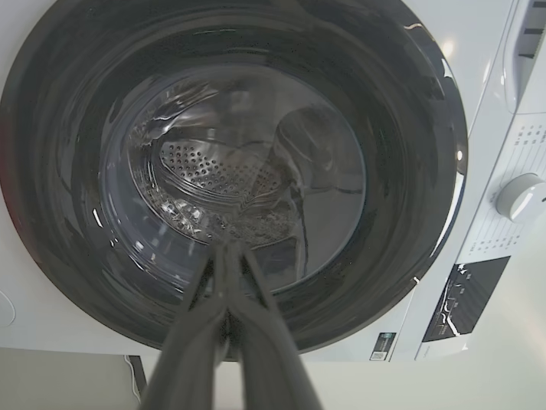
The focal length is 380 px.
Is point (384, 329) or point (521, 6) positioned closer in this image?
point (521, 6)

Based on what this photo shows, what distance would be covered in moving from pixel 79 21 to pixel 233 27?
0.446 feet

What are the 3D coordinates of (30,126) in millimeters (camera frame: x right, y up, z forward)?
(-247, 81, 361)

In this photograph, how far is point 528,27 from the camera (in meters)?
0.365

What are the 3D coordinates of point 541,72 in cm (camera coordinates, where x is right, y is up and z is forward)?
(25.5, 12.7, 38.9)

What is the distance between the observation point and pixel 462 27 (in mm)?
361

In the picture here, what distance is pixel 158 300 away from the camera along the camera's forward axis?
0.550 meters

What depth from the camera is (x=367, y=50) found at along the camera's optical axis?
0.364 meters

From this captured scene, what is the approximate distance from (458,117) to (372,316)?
0.906ft

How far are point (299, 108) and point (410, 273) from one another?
0.810ft

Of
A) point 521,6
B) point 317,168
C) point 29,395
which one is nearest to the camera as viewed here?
point 521,6

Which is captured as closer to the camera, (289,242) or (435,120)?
(435,120)

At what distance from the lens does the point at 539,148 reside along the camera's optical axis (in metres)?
0.437

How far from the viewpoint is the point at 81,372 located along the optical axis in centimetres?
103.1

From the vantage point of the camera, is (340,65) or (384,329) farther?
(384,329)

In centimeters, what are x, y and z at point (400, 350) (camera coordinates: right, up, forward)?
(21.0, -24.3, 64.3)

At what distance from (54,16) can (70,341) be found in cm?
49.0

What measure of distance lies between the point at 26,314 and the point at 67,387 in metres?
0.574

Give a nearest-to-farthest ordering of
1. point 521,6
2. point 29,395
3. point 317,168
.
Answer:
1. point 521,6
2. point 317,168
3. point 29,395

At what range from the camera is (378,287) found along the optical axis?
0.514 m

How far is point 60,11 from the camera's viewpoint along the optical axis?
1.015 feet

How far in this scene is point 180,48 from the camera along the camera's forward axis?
0.367 m

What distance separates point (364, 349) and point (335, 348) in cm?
4.7
